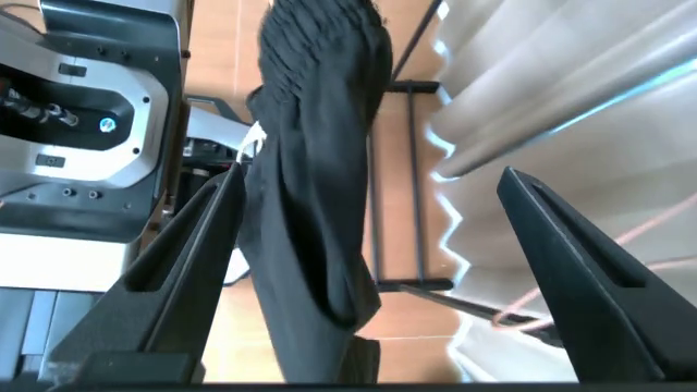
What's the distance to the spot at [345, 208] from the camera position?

15 centimeters

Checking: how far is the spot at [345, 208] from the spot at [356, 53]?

7 centimeters

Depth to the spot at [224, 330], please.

119 centimeters

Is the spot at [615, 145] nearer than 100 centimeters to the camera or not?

Yes

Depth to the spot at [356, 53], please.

15 centimeters

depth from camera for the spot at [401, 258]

126 centimeters

